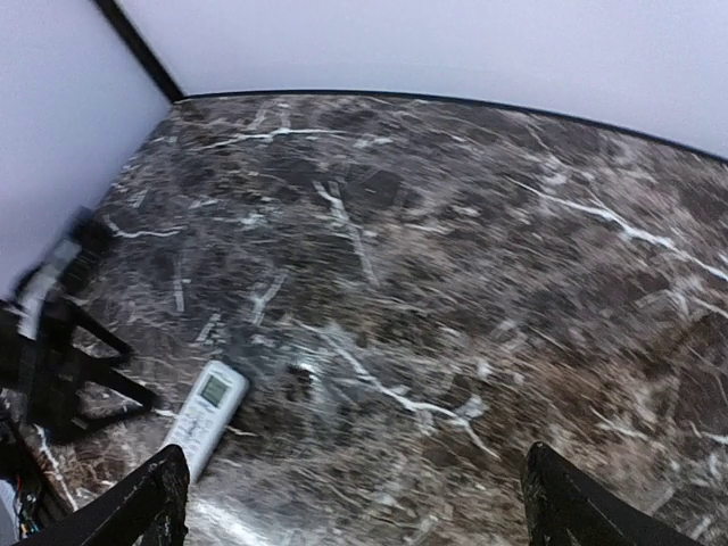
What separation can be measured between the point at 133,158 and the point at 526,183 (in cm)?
69.2

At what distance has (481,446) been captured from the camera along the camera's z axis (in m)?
0.284

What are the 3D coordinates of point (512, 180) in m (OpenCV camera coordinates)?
(0.173, -0.102, 0.392)

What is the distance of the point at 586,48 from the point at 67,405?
1.914 feet

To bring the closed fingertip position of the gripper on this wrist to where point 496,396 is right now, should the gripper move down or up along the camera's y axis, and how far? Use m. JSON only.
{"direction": "down", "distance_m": 0.050}

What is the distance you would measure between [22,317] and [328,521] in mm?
284

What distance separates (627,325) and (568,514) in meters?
0.294

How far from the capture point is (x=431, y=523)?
26.5 cm

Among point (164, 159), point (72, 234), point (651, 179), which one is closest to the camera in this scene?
point (72, 234)

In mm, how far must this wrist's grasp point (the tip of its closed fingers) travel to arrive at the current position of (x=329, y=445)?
248

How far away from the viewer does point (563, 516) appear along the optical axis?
0.071 meters

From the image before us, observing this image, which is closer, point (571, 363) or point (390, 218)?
point (571, 363)

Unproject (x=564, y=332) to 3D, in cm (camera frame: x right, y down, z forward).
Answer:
(18.5, 5.2, 30.5)

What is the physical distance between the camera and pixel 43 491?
0.372 m

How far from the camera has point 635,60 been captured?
0.315 meters

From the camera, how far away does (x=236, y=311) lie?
415 mm

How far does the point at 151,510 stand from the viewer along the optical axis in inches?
2.87

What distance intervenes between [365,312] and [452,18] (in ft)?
1.179

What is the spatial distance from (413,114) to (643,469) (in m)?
0.475

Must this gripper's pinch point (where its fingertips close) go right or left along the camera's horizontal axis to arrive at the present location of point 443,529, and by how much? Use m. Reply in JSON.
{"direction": "right", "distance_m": 0.071}

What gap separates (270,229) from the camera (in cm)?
45.7

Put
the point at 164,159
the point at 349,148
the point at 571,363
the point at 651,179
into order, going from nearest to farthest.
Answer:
1. the point at 571,363
2. the point at 651,179
3. the point at 349,148
4. the point at 164,159

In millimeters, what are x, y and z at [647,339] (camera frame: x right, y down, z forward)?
(262, 59, 276)

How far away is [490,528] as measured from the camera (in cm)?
24.9

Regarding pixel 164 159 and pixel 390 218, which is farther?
pixel 164 159

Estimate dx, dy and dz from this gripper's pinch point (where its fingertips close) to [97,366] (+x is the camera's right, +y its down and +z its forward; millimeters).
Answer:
(-171, 10, 122)

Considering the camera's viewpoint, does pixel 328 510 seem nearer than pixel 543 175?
Yes
